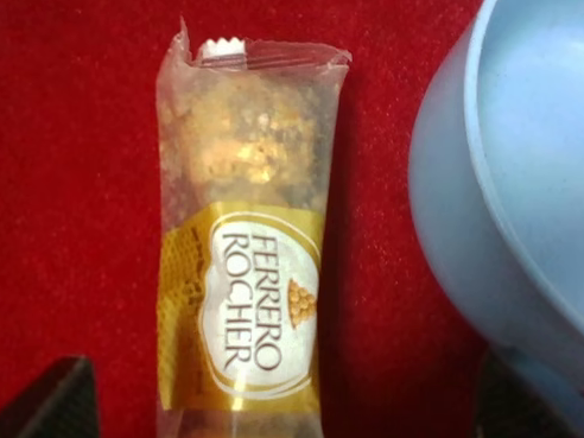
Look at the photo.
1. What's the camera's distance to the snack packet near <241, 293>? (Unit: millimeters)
145
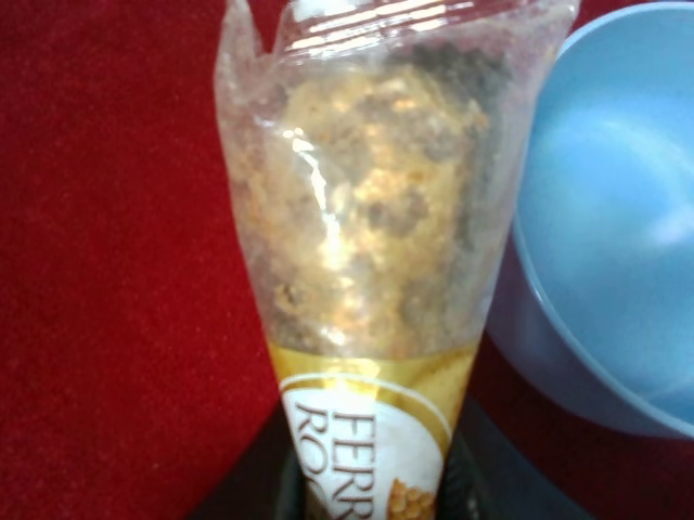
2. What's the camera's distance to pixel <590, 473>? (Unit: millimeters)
195
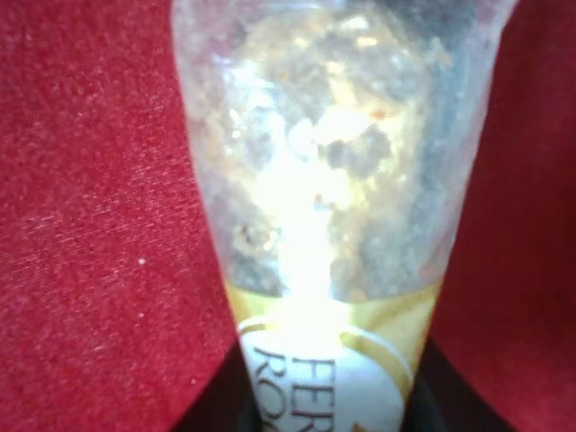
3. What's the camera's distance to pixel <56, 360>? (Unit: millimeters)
201
